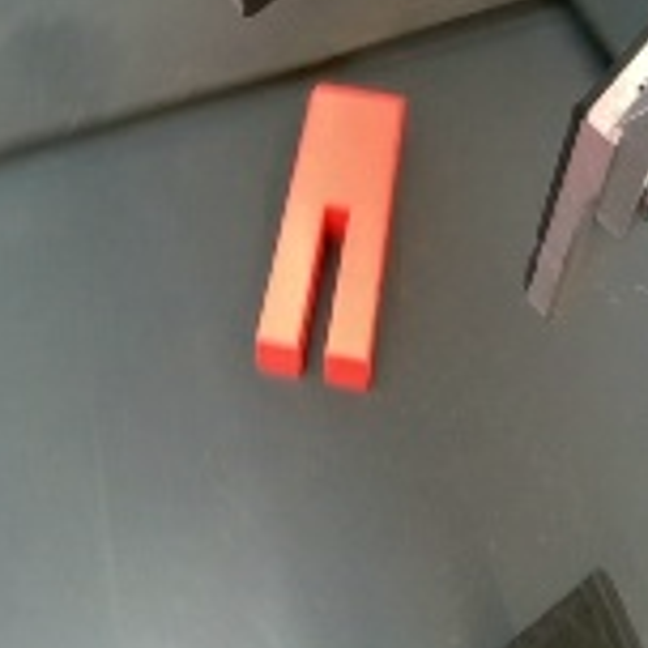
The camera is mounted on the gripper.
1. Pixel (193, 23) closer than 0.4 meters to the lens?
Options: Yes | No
Yes
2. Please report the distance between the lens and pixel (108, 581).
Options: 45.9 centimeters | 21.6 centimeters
21.6 centimeters
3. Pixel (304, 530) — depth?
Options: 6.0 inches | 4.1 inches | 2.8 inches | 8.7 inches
8.7 inches
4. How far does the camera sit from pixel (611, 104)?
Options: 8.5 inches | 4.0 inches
4.0 inches
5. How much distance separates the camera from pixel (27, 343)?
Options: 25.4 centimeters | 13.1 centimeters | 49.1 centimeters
25.4 centimeters
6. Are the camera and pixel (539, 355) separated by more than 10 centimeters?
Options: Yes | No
Yes
